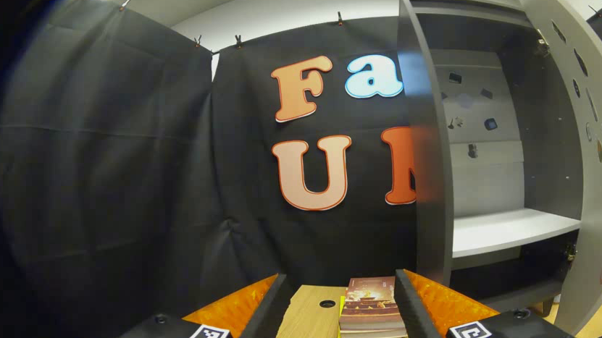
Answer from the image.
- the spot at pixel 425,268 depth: 47.9 cm.
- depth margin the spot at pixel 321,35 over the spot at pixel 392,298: 47.4 cm.
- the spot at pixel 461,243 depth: 34.7 cm.
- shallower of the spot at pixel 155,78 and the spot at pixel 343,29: The spot at pixel 155,78.
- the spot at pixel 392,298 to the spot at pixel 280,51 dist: 125.7 cm.
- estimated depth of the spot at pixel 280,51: 103.9 cm.
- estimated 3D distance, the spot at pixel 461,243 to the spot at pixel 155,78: 120.8 cm.
